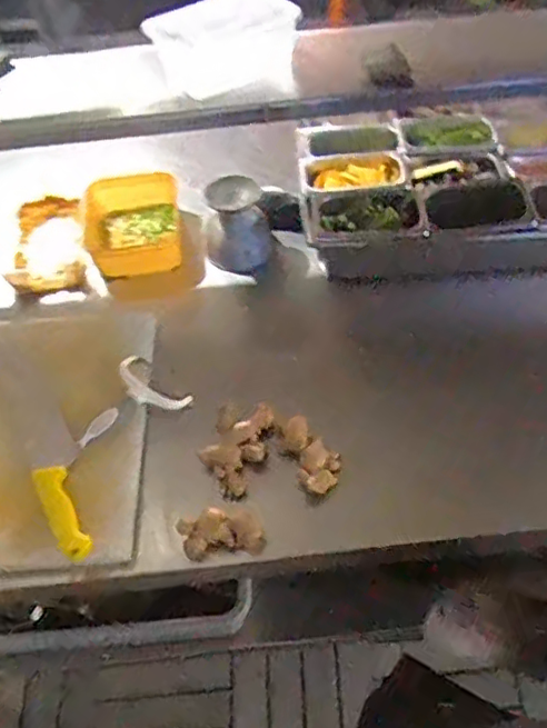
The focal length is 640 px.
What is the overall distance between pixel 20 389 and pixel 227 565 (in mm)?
402

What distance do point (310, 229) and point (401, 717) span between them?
0.832 meters

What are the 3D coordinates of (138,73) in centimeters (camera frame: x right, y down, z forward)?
(-17.5, -37.8, 85.3)

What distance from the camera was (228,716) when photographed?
4.438ft

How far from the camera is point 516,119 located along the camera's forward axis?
1.160 meters

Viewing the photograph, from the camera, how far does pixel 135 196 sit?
3.807 ft

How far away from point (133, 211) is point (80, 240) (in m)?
0.111

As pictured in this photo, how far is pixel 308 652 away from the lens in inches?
51.95

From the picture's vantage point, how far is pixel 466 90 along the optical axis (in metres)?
1.060

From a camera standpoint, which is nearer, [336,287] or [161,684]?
[336,287]

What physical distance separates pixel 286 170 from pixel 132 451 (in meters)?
0.641

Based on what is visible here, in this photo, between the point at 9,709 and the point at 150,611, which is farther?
the point at 9,709

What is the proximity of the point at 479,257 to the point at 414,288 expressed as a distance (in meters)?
0.113

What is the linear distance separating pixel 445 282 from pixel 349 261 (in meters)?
0.158

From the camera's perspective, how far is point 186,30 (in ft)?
2.662

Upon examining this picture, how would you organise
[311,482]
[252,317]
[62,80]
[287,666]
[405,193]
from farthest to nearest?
[287,666]
[252,317]
[405,193]
[62,80]
[311,482]

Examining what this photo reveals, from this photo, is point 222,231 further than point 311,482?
Yes

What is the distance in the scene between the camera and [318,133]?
3.726 ft

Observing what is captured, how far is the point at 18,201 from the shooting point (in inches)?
49.95

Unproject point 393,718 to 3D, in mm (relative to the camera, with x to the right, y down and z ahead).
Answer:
(205, 607, 1079)

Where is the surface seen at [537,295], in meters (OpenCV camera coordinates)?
(0.415, -0.109, 0.986)

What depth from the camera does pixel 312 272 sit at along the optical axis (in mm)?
1058

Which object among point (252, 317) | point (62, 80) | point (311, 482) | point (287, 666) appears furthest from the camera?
point (287, 666)
